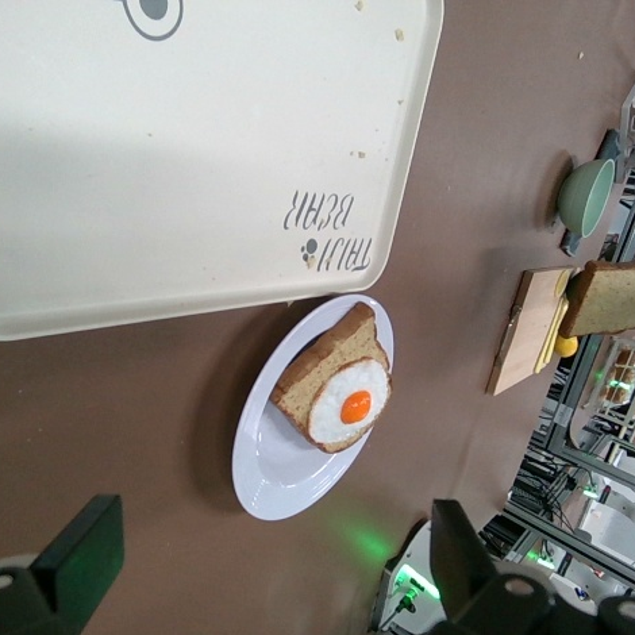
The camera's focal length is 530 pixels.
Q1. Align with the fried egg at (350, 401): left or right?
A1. Right, judging by the image.

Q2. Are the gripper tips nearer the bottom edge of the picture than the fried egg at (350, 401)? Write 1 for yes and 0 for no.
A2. 1.

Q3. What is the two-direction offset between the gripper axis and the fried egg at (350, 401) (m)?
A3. It's 0.046 metres right and 0.030 metres down.

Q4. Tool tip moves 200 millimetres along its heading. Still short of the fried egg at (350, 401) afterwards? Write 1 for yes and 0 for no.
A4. 1

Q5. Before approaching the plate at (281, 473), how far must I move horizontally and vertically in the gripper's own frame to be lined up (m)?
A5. The gripper should go 0.017 metres left and 0.096 metres down.

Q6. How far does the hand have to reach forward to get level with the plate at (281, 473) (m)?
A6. Looks like 0.306 metres.

